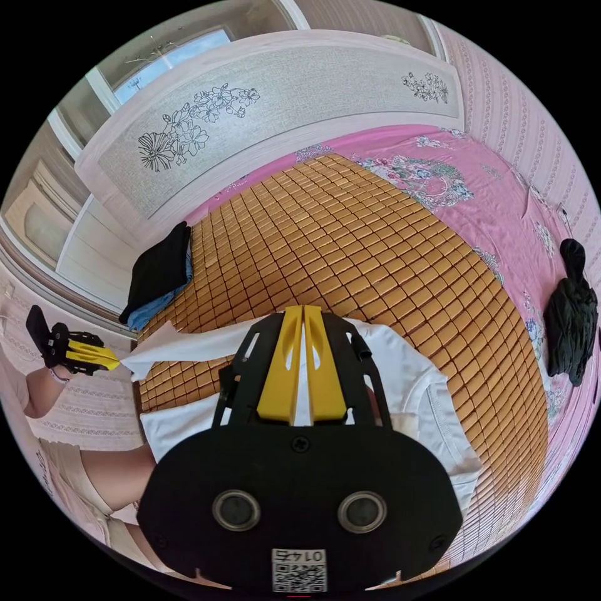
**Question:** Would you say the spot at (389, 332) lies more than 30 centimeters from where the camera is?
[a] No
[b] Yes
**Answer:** [a] No

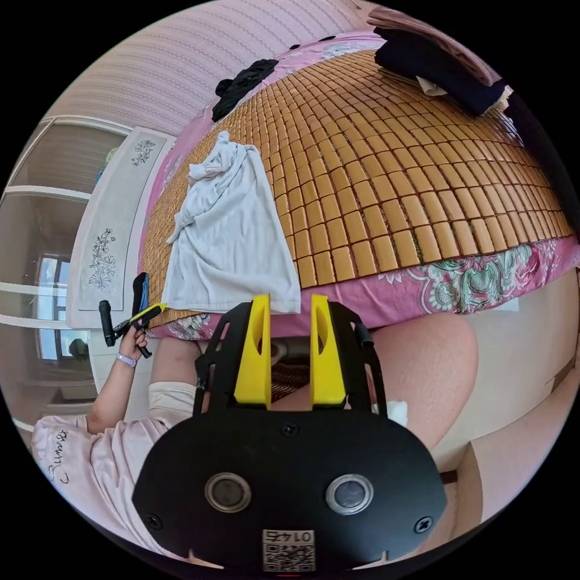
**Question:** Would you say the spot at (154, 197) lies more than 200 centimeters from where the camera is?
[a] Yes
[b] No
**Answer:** [b] No

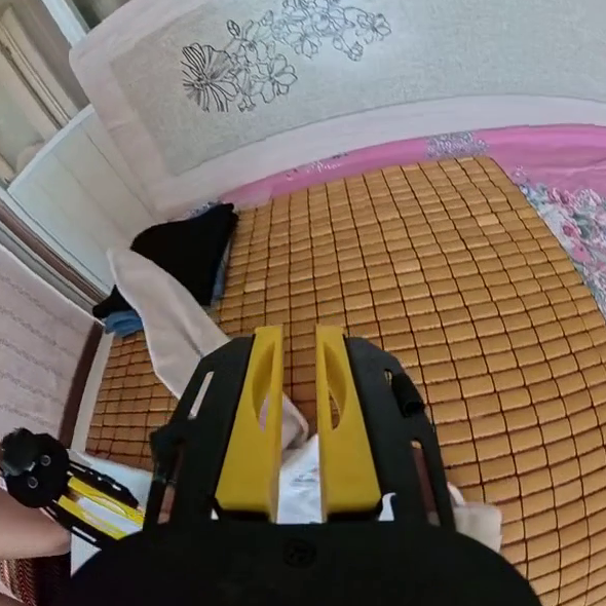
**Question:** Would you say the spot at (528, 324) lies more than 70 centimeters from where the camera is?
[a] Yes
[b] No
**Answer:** [b] No

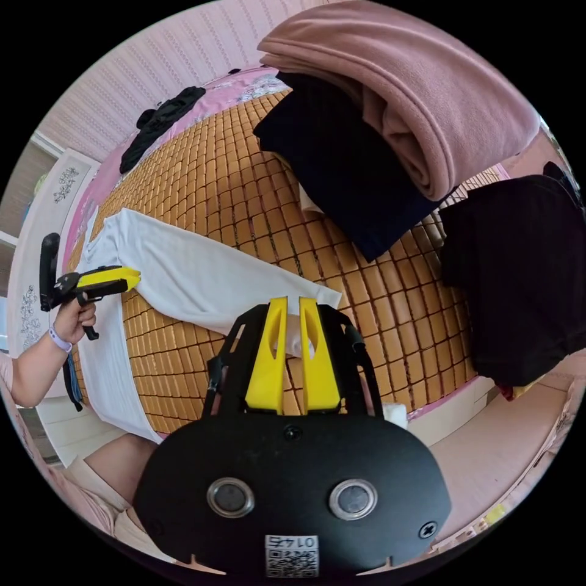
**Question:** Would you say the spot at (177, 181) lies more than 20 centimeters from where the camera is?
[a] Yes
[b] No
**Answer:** [a] Yes

